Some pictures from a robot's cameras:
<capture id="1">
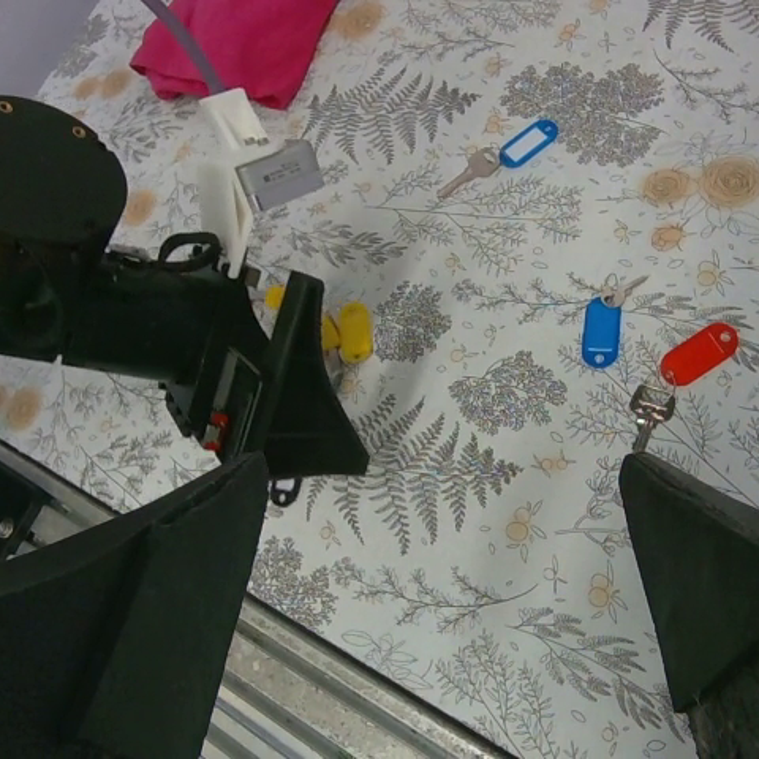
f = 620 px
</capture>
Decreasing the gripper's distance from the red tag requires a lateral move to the right.
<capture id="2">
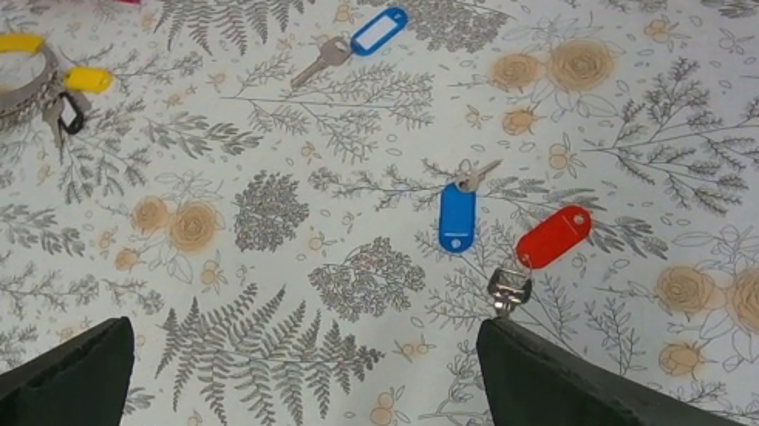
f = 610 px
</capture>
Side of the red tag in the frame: right.
